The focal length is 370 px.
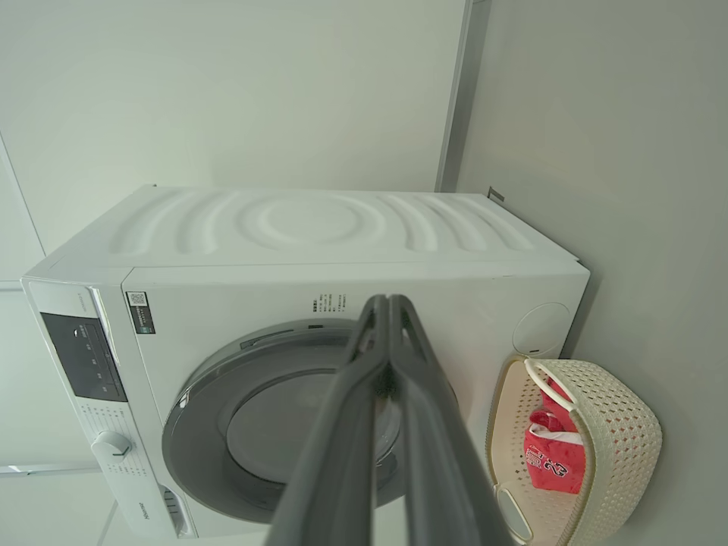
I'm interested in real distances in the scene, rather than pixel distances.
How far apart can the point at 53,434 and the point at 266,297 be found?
1.140 metres

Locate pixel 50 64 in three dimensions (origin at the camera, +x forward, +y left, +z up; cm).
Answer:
(72.7, 62.7, 41.6)

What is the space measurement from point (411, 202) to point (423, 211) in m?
0.046

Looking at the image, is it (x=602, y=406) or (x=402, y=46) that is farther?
(x=402, y=46)

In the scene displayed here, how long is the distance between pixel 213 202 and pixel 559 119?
597 millimetres

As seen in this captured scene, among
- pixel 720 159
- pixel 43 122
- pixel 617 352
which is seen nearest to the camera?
pixel 720 159

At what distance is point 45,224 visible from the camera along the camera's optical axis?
86.6cm

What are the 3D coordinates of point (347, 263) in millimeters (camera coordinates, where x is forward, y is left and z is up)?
(501, 24, 13)

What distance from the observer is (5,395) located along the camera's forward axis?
3.388 feet

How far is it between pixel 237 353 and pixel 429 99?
0.739 metres

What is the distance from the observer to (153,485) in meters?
0.586

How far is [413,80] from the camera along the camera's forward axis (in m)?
0.868

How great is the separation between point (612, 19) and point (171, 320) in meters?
0.714

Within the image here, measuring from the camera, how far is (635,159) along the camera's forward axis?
47.5 centimetres

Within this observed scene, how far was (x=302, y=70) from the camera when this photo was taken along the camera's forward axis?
0.800 metres

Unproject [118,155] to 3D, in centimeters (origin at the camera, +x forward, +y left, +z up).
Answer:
(82.4, 54.4, 25.9)

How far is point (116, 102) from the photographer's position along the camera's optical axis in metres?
0.777

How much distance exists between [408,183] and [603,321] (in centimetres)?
58.6

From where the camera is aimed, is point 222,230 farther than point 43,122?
No

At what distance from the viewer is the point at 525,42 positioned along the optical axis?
2.345 feet

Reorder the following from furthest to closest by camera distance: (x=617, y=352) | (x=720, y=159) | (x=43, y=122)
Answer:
(x=43, y=122) > (x=617, y=352) > (x=720, y=159)

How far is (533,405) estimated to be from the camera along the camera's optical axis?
606 mm

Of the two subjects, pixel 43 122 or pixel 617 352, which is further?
pixel 43 122
